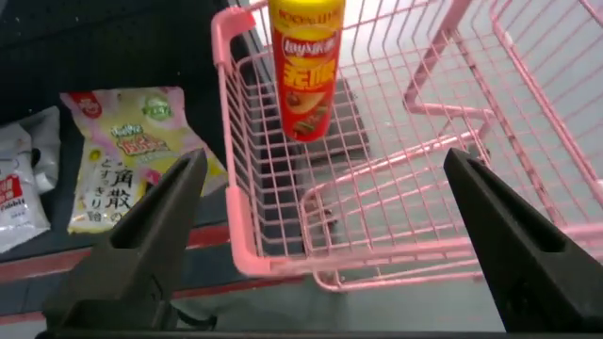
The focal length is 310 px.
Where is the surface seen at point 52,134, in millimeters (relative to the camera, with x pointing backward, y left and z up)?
(-600, 484, 71)

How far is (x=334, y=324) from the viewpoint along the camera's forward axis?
0.87 metres

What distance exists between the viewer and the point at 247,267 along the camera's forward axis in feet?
0.79

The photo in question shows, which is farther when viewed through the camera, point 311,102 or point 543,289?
point 311,102

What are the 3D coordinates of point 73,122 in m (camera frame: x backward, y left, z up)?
(-0.621, 0.458, 0.096)

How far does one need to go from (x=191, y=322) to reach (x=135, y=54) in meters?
0.76

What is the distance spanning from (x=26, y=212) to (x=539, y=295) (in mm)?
701

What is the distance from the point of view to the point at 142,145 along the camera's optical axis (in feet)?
1.36

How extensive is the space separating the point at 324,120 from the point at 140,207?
0.32 metres

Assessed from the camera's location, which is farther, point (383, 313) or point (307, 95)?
point (383, 313)

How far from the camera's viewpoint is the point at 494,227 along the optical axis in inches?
3.56

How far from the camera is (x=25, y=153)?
1.818ft

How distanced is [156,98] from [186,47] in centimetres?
20.7

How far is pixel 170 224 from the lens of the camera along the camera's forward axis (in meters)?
0.09

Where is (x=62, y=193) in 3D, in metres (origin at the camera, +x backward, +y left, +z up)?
(-0.561, 0.434, -0.042)

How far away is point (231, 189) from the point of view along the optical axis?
0.27 metres

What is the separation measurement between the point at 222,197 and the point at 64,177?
320 millimetres

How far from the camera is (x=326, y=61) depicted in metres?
0.30

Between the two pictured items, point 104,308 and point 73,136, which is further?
point 73,136

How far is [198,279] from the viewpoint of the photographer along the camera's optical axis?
2.872 feet

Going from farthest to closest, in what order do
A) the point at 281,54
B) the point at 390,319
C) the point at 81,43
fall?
1. the point at 390,319
2. the point at 81,43
3. the point at 281,54

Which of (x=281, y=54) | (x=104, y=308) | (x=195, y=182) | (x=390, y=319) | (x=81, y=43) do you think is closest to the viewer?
(x=104, y=308)

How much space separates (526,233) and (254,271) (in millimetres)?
193
